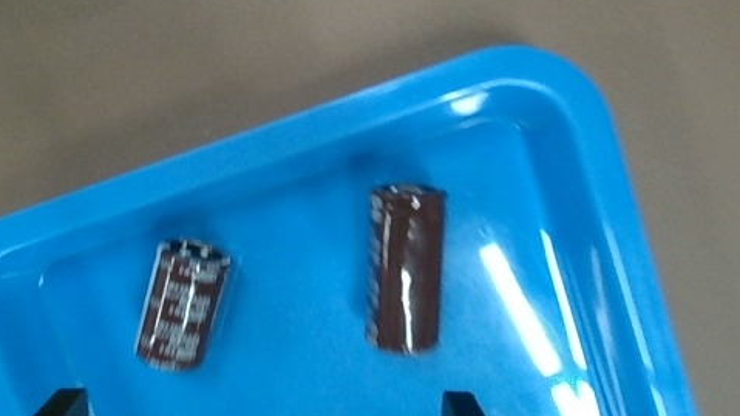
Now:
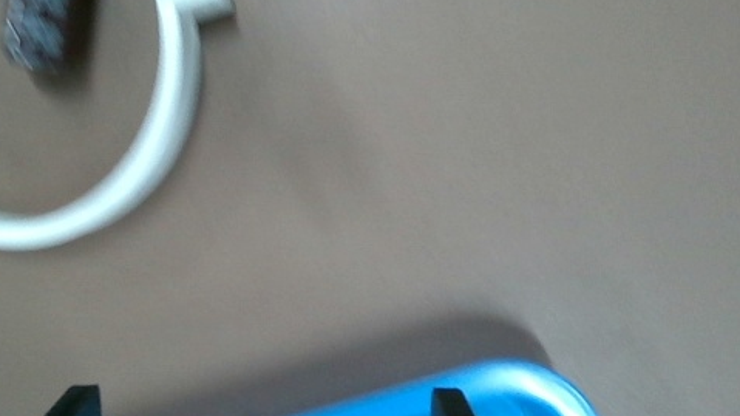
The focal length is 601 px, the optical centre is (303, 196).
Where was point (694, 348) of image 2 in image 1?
[712, 60]
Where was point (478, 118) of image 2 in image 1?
out of view
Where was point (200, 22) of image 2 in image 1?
out of view
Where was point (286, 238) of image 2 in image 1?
out of view
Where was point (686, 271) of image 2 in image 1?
out of view
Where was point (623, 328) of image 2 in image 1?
[634, 38]
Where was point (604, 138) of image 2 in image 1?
out of view
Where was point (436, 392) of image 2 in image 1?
on the gripper
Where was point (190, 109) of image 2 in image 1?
out of view
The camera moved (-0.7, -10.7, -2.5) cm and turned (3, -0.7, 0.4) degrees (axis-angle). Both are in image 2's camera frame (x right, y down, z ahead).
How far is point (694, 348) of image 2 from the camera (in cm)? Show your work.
Same point in image 1: (712, 60)
Lens distortion: small
With the camera's turn undone = (712, 60) rotated by (-3, 0.7, -0.4) degrees = (718, 89)
Shift in y = 89 - 348 = -259 px
Pixels from centre = 89 - 196 = -107 px
Depth = (focal length * move down - pixels from centre * move ahead) / shift = (601 * (-10.7) - (-107) * (-2.5)) / (-259) = (-6430.7 - 267.5) / (-259) = -6698.2 / (-259) = 25.9 cm
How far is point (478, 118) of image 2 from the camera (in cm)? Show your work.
Same point in image 1: out of view, so can't triangulate
Depth ~ 25.7 cm
